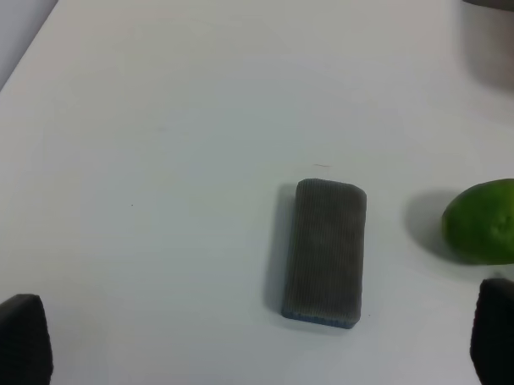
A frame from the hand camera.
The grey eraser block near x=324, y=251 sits 22 centimetres from the gripper's fingertips.
